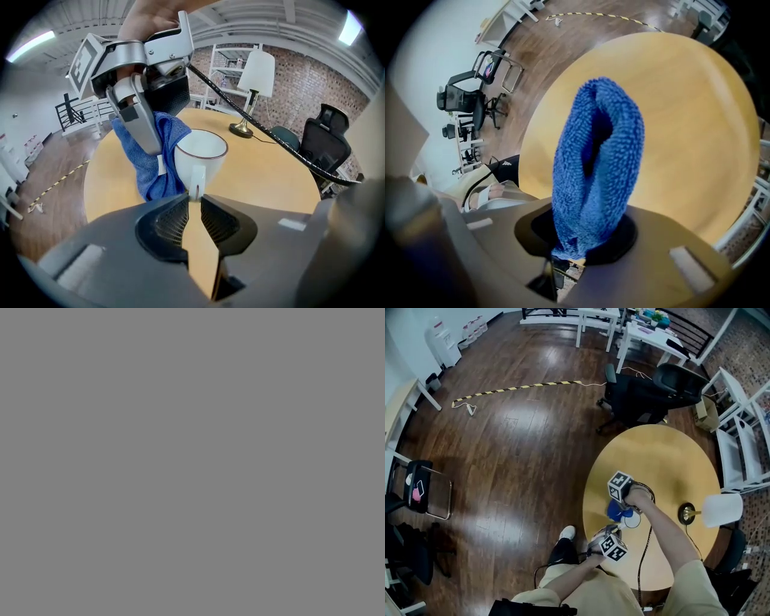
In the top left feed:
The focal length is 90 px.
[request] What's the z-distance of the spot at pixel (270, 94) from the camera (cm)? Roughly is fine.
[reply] The camera is 26 centimetres from the spot at pixel (270, 94).
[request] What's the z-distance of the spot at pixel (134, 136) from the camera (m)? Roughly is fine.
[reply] The depth is 0.10 metres.
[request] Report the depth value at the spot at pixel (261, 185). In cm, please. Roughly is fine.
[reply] Roughly 19 centimetres from the viewpoint.
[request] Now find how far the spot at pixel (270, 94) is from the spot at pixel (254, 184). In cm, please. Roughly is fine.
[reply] Around 36 centimetres, point to point.
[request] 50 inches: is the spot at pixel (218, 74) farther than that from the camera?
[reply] yes
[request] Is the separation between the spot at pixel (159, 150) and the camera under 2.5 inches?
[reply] no
